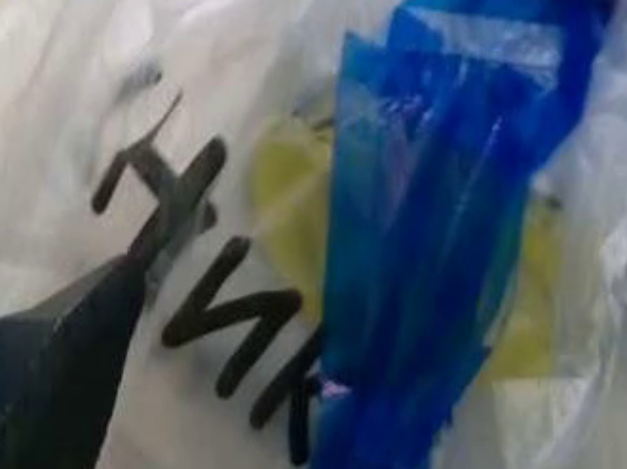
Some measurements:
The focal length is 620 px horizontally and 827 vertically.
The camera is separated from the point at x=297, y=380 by 19.7 centimeters.
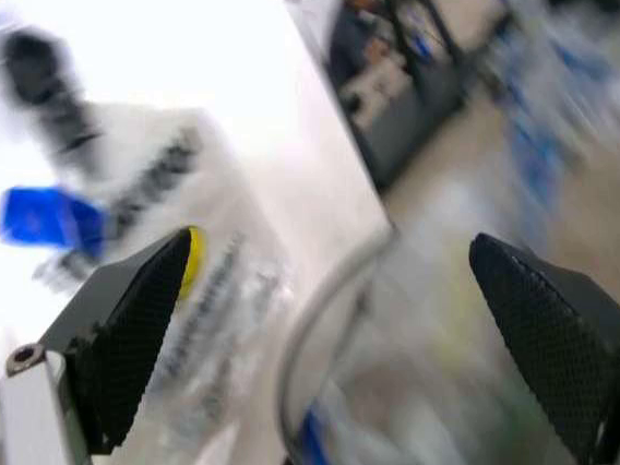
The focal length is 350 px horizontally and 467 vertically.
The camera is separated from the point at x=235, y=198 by 55.2 centimeters.
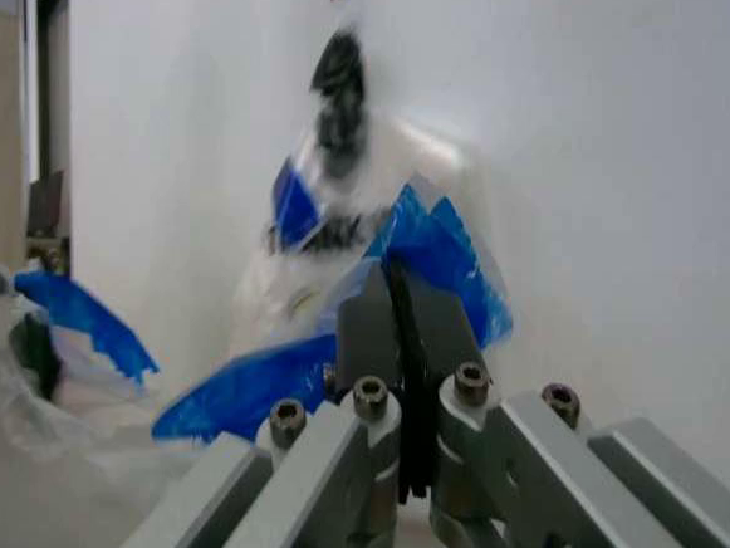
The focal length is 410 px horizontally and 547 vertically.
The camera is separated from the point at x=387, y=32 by 50.2 centimeters.
